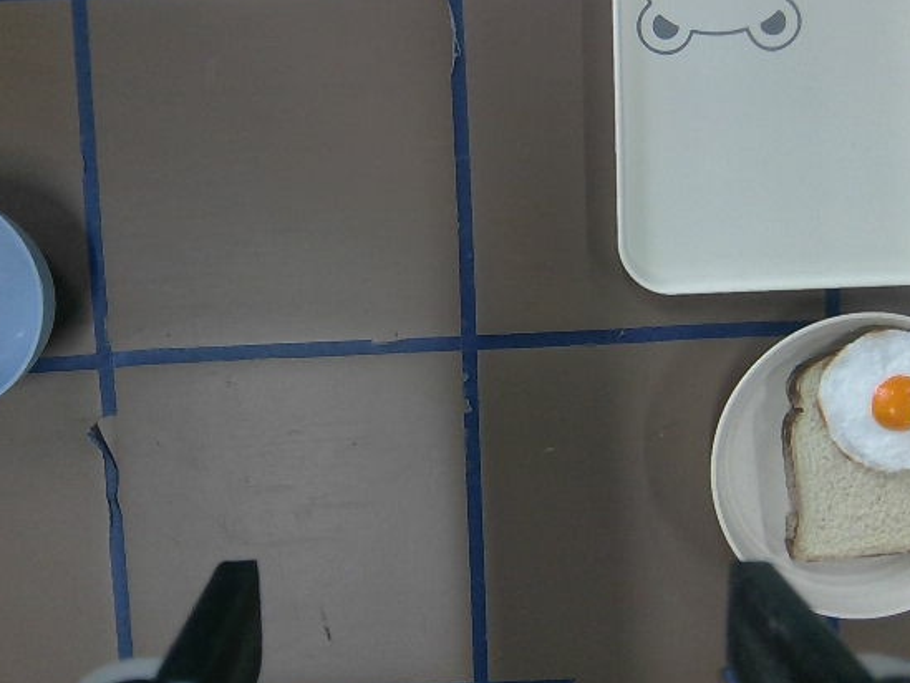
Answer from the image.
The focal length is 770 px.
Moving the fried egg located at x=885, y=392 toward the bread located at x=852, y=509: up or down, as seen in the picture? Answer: down
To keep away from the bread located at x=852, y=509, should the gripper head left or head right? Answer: left
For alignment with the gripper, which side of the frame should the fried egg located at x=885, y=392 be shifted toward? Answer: left
